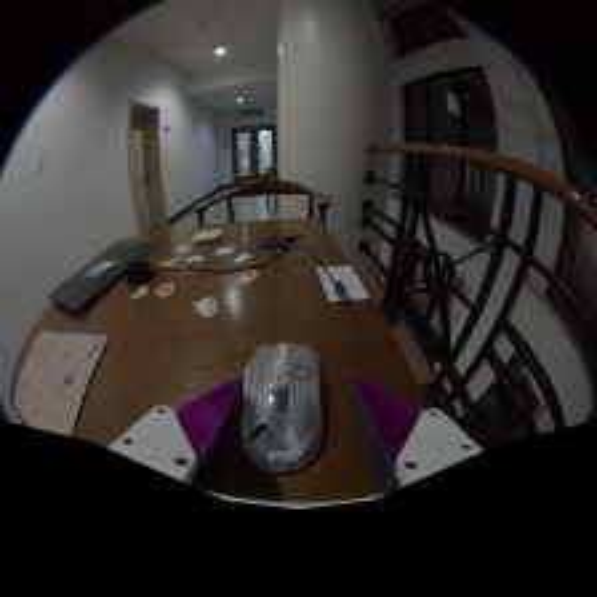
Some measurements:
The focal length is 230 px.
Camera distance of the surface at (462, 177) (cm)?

299.0cm

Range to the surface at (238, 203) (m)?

4.613m

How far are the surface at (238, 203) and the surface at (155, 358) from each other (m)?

4.988m

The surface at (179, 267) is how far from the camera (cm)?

41.0cm

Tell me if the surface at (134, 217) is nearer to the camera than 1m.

No

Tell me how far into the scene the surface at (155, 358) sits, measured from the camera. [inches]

8.8in

